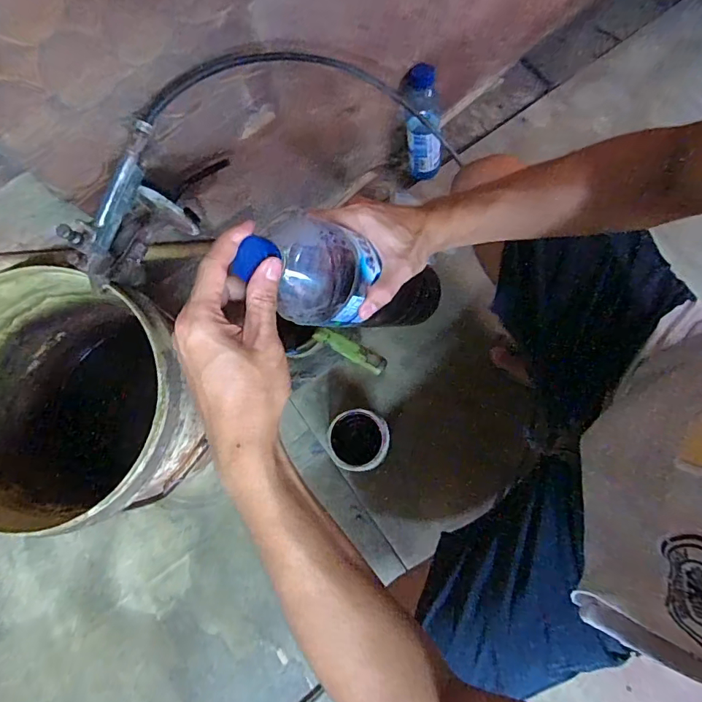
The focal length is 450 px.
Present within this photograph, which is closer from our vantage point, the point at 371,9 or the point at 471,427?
the point at 371,9

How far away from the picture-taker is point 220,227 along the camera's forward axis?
0.766m

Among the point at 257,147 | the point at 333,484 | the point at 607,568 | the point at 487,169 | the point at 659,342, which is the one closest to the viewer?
the point at 607,568

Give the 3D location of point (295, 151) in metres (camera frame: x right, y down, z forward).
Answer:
(-0.092, -0.332, 0.752)

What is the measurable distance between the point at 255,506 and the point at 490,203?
33.1 cm

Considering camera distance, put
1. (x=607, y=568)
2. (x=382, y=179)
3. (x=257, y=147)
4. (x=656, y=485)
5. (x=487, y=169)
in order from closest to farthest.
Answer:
(x=656, y=485), (x=607, y=568), (x=487, y=169), (x=257, y=147), (x=382, y=179)

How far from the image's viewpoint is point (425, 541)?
31.96 inches

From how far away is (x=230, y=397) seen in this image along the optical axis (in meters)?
0.277

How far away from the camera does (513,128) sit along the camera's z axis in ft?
3.178

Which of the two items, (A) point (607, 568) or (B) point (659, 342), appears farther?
(B) point (659, 342)

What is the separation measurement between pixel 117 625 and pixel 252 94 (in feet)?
2.924

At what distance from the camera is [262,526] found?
27.8 centimetres

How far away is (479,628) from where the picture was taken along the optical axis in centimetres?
49.5

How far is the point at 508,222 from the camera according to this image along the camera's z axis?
0.433 m

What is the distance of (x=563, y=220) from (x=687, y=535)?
28.1 cm

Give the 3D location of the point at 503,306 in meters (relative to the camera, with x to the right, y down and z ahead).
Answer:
(0.217, -0.064, 0.645)

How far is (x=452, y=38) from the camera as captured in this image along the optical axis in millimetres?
798

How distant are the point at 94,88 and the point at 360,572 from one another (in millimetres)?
528

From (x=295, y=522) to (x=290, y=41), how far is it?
588 millimetres

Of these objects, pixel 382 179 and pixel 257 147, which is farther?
pixel 382 179

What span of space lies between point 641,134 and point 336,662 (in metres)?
0.472

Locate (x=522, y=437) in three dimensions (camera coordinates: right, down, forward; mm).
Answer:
(310, 156, 817)

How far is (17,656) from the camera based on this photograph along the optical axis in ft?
2.641
